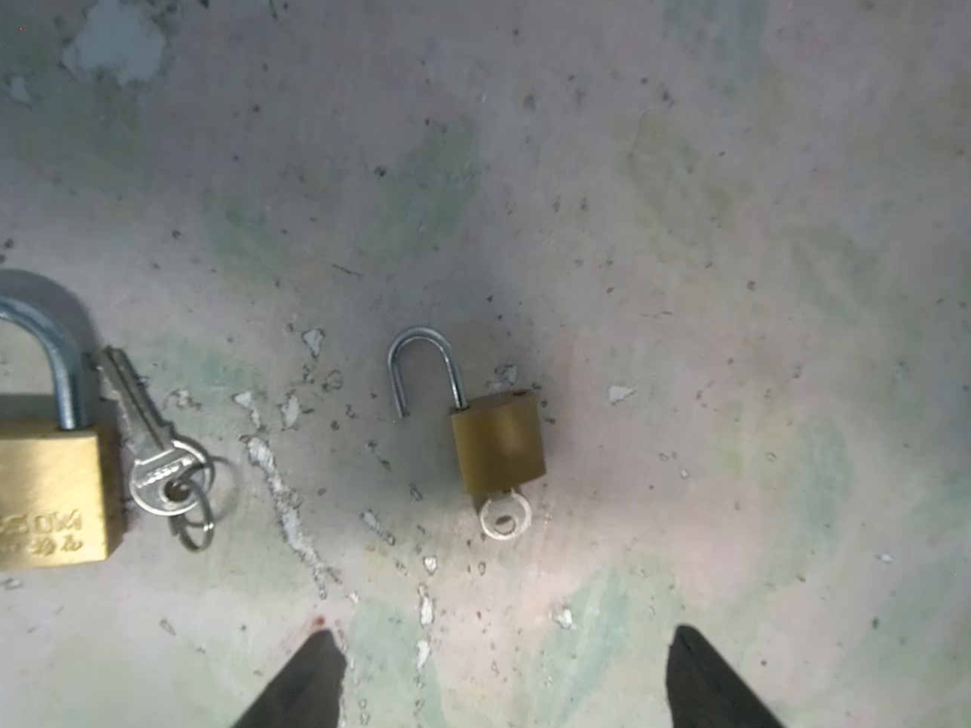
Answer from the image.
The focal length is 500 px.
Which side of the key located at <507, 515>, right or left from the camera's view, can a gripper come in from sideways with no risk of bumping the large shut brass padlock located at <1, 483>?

right

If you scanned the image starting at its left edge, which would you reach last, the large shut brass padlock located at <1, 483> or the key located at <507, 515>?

the key

